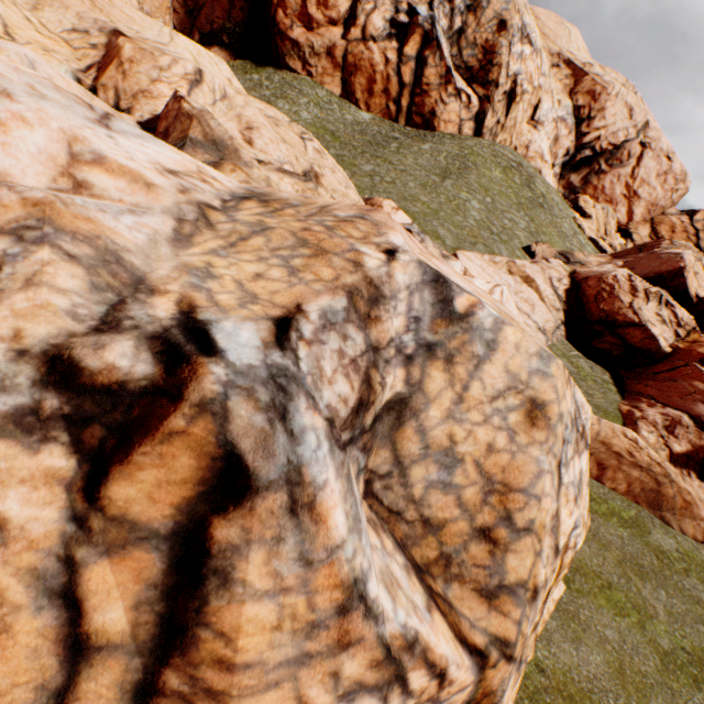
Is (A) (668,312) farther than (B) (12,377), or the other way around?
(A) (668,312)

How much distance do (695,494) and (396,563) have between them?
13.8 metres

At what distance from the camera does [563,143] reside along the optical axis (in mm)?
50969

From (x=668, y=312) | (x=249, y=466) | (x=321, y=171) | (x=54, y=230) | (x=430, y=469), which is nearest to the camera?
(x=249, y=466)

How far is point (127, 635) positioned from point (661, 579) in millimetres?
13353

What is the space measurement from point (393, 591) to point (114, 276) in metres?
4.40

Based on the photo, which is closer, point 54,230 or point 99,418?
point 99,418

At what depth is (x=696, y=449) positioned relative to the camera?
46.6 ft

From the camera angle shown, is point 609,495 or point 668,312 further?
point 668,312

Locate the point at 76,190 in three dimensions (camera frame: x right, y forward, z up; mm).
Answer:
(-3052, 3898, 1785)

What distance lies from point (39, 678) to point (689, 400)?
21.9m

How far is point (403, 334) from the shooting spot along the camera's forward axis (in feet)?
15.3

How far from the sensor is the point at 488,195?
29766 millimetres

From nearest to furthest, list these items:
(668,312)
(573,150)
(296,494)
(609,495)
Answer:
(296,494), (609,495), (668,312), (573,150)

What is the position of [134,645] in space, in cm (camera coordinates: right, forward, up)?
(-181, 293, -244)

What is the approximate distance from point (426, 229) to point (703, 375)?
15499 mm

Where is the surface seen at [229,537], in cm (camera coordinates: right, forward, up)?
(-98, 280, -148)

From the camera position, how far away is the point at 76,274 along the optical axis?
10.3ft

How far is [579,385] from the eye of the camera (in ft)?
57.1

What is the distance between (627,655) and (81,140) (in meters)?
13.9

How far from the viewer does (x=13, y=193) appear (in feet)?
10.4

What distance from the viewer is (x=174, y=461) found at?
2.79 m

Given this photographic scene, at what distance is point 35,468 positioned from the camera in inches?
109
